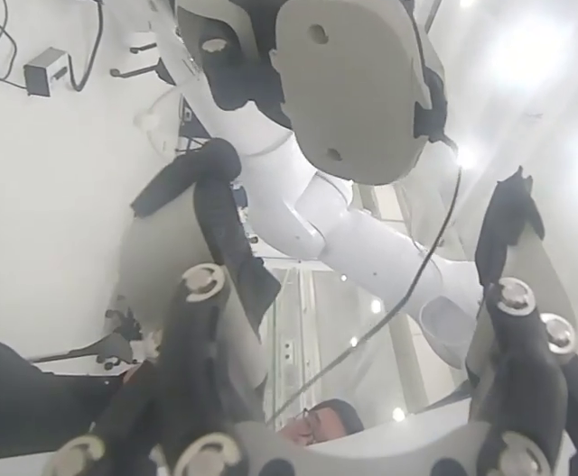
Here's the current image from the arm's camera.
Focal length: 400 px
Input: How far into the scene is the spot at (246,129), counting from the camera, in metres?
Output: 0.334 m.
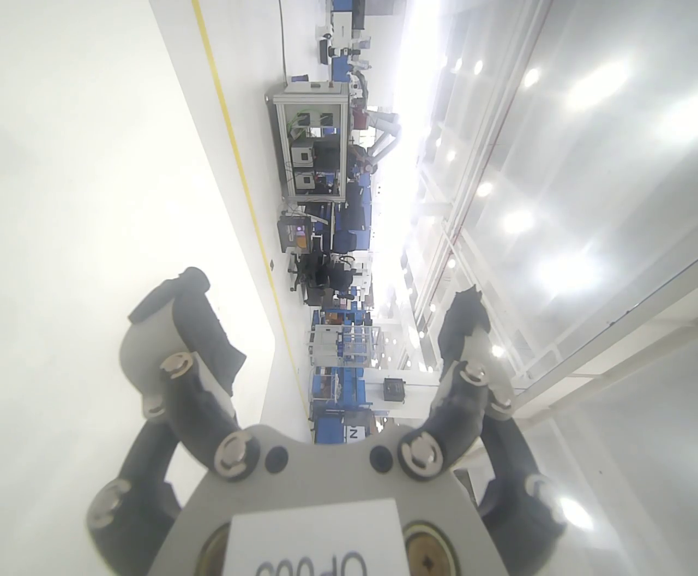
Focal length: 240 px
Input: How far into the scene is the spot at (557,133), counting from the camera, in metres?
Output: 3.526 m.
